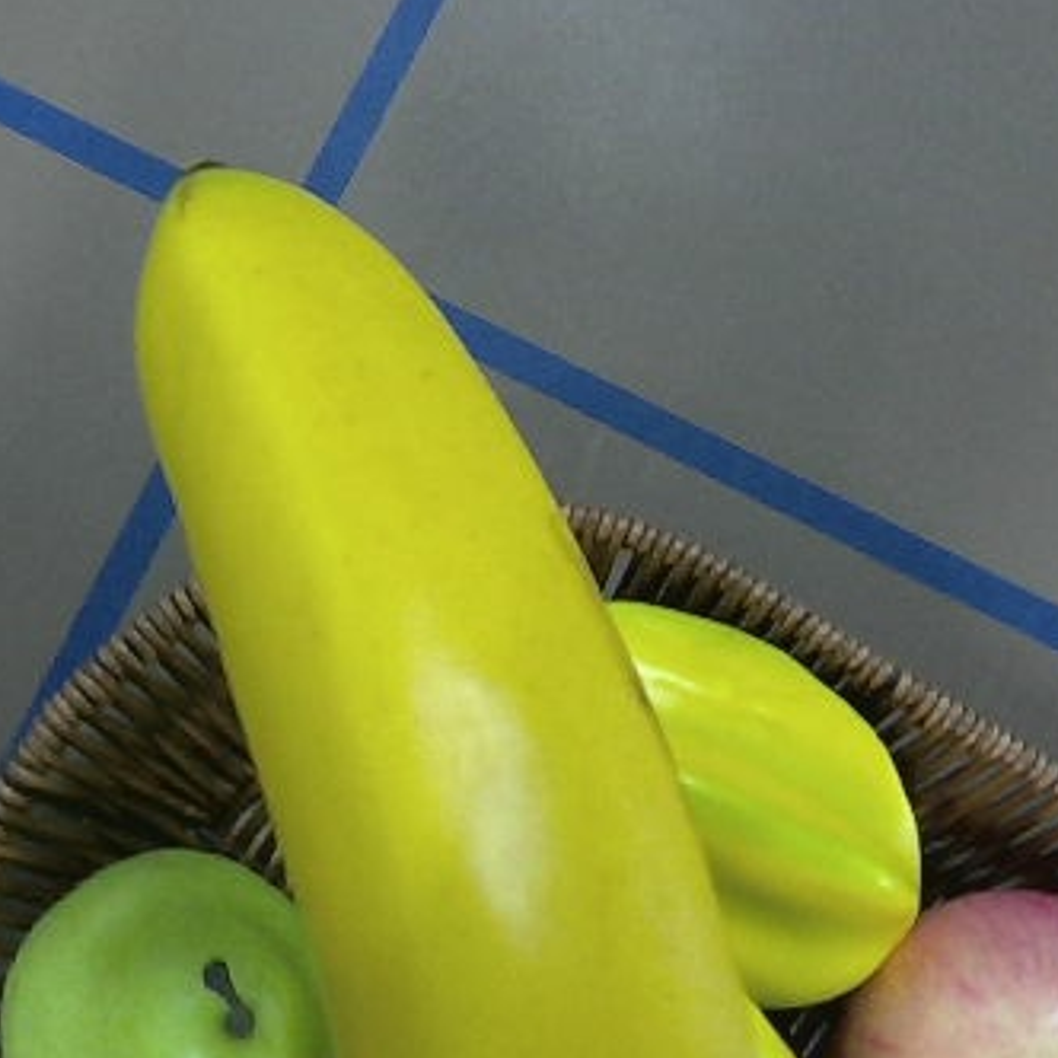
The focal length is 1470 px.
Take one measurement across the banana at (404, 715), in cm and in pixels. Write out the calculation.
Actual size ~ 4.1 cm
Edges: (254, 758), (622, 653)
Size in the image = sqrt((622 - 254)**2 + (758 - 653)**2) = 383 px
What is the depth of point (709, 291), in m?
0.371
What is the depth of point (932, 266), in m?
0.374
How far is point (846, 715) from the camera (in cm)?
31.3
